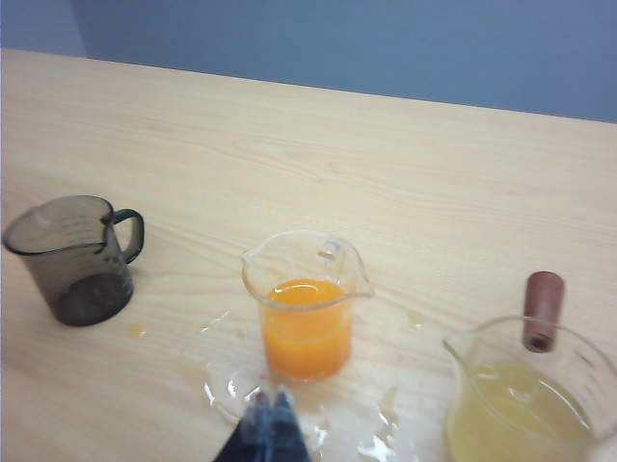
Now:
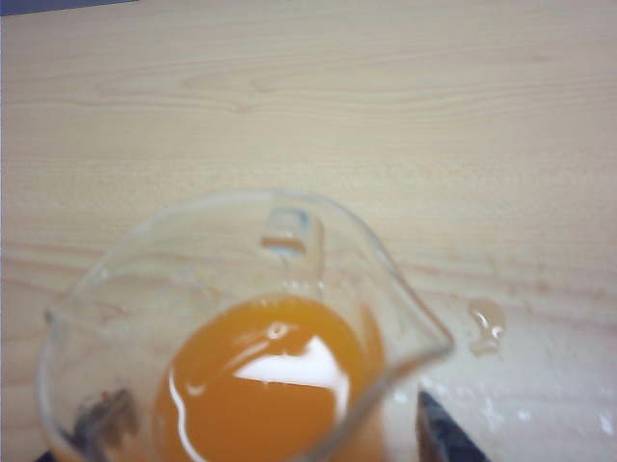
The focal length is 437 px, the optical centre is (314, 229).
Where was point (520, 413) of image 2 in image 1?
[412, 357]
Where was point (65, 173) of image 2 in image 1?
[211, 196]
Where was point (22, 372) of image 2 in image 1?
[188, 290]
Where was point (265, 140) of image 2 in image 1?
[329, 203]
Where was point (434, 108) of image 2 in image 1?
[432, 208]
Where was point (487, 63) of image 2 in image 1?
[476, 187]
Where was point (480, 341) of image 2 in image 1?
[407, 327]
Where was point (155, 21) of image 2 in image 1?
[274, 102]
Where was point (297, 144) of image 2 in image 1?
[346, 210]
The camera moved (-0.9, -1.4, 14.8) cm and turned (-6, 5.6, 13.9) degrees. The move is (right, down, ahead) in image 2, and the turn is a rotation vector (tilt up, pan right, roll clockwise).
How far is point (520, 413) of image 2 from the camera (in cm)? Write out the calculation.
In image 1: (412, 357)
Lens distortion: small
With the camera's turn undone = (412, 357) rotated by (6, -5.6, -13.9) degrees = (388, 286)
Parallax in x = 388 - 520 = -132 px
Pixels from centre = 388 - 314 = 74 px
Depth = (focal length * move right - pixels from centre * move ahead) / parallax = (437 * (-0.9) - 74 * 14.8) / (-132) = (-393.3 - 1095.2) / (-132) = -1488.5 / (-132) = 11.3 cm
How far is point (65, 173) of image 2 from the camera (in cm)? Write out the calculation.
In image 1: (211, 196)
Lens distortion: small
With the camera's turn undone = (211, 196) rotated by (6, -5.6, -13.9) degrees = (153, 180)
Parallax in x = 153 - 65 = 88 px
Pixels from centre = 153 - 314 = -161 px
Depth = (focal length * move right - pixels from centre * move ahead) / parallax = (437 * (-0.9) - (-161) * 14.8) / 88 = (-393.3 - (-2382.8)) / 88 = 1989.5 / 88 = 22.6 cm
